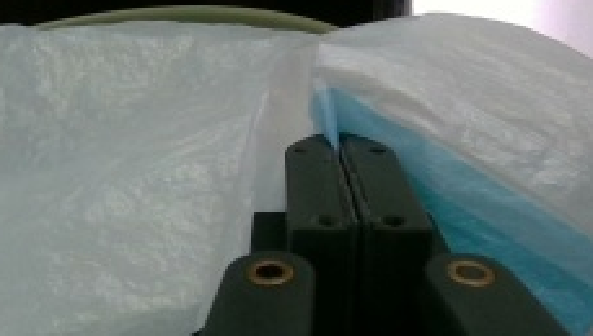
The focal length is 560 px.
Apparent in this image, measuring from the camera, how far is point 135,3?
1.431m

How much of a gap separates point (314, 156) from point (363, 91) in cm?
2.5

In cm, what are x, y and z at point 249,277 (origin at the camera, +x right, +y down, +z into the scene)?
(-0.6, 1.3, 6.8)

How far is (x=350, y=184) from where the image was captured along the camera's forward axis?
0.092 metres

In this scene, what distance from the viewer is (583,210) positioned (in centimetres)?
10.6

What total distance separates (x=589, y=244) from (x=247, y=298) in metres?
0.071

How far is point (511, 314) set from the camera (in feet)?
0.206

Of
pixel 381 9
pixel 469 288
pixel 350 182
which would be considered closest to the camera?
pixel 469 288

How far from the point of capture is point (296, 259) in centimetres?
7.2

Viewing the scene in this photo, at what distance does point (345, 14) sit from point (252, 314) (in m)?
1.589

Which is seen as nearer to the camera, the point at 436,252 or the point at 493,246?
the point at 436,252

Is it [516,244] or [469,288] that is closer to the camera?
[469,288]

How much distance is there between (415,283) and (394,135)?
0.135 ft

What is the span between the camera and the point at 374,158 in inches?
3.89

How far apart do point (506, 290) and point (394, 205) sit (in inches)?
0.84

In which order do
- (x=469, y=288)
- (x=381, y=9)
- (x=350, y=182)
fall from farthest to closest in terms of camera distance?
(x=381, y=9) → (x=350, y=182) → (x=469, y=288)

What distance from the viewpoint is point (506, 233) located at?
0.351 feet

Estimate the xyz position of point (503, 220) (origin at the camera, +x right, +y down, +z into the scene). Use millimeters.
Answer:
(39, 10, 106)

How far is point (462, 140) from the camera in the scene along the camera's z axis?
10.8 centimetres

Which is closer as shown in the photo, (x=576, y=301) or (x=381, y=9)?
(x=576, y=301)

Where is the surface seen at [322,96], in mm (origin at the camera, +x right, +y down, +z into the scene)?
(6, -15, 121)

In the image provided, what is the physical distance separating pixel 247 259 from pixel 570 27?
1805 millimetres

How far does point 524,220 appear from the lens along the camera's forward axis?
0.105m
